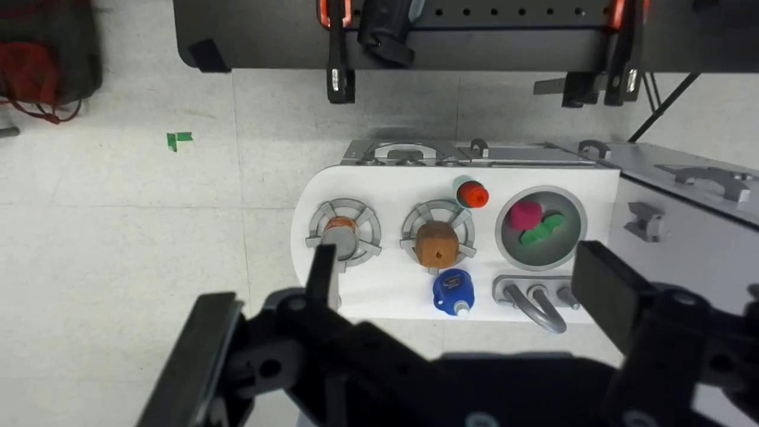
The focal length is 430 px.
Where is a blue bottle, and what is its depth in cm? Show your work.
Pixel: (453, 290)
Edge pixels: (433, 292), (474, 290)
Size in the image = sqrt((474 - 433)**2 + (292 - 290)**2) = 41 px
Actual size ~ 7.4 cm
Distance from the camera = focal length * actual size / size in the image = 430 * 7.4 / 41 = 77.6 cm
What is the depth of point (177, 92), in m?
1.19
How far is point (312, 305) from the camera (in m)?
0.12
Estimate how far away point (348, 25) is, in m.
0.42
